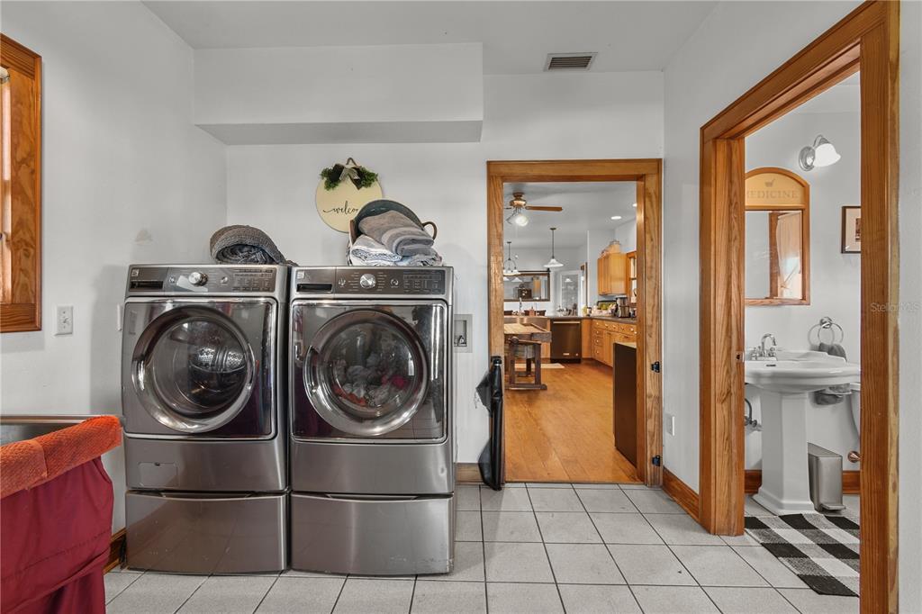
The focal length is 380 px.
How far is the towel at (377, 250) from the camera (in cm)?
197.7
